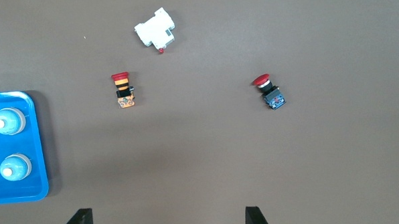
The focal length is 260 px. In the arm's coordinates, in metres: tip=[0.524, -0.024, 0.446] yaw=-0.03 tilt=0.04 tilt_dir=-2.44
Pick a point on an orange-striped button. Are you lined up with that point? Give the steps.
Orange-striped button: at (124, 90)
Spot straight below the gripper: (185, 116)
Offset right in the picture ≈ -0.135 m
Offset up in the picture ≈ 0.064 m
Picture right, in the arm's axes = (cos(yaw), sin(yaw)) = (cos(-0.03), sin(-0.03)) = (1.000, -0.030)
Picture up, in the arm's axes = (-sin(yaw), cos(yaw)) = (0.030, 1.000)
Move = offset right · picture right + offset up · picture up = -0.135 · (1.000, -0.030) + 0.064 · (0.030, 1.000) = (-0.133, 0.068) m
Target = tip + move = (0.524, -0.024) + (-0.133, 0.068) = (0.391, 0.044) m
Distance to move = √((-0.133)² + 0.068²) = 0.149 m
Lined up (within 0.02 m)? 0.149 ≥ 0.02, so no
